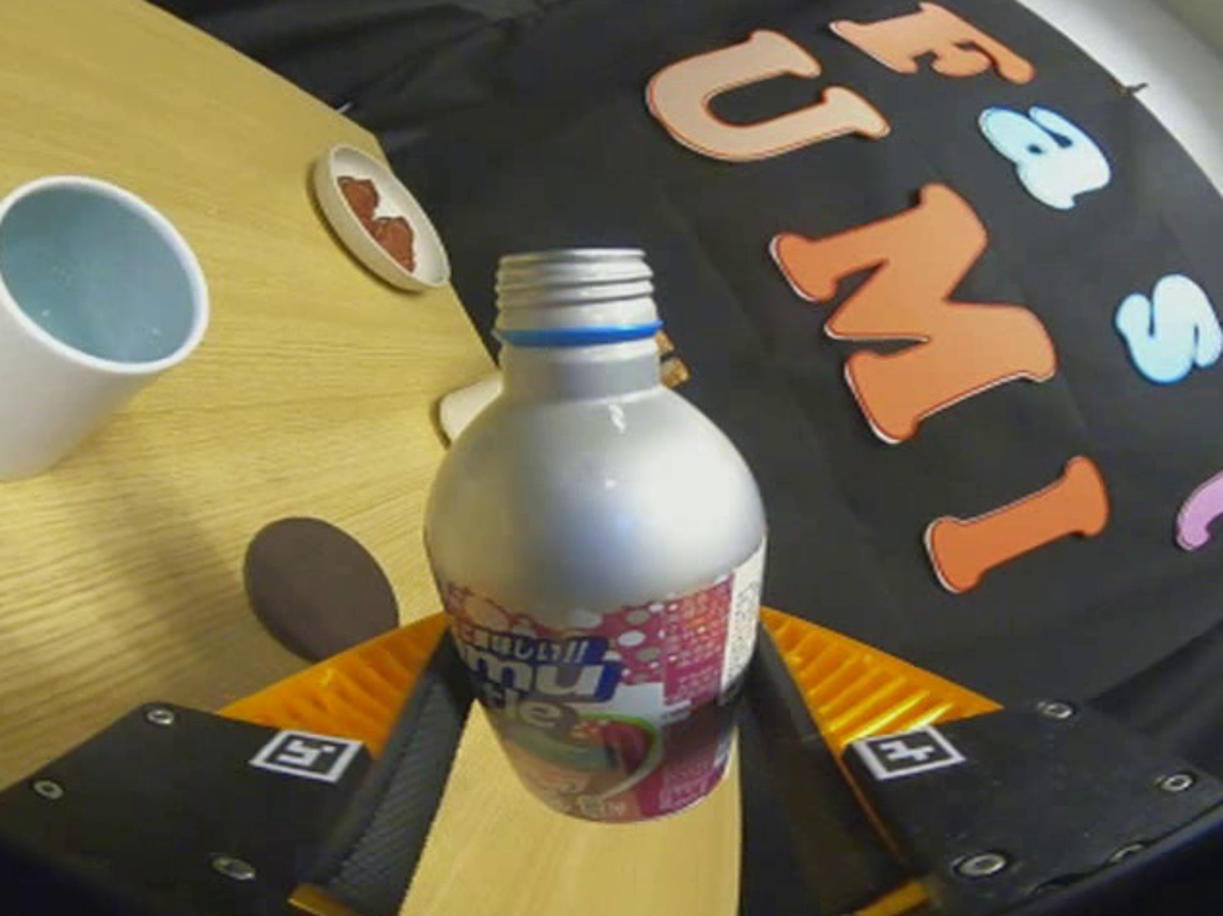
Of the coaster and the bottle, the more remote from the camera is the coaster.
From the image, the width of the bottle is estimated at 6.2 cm.
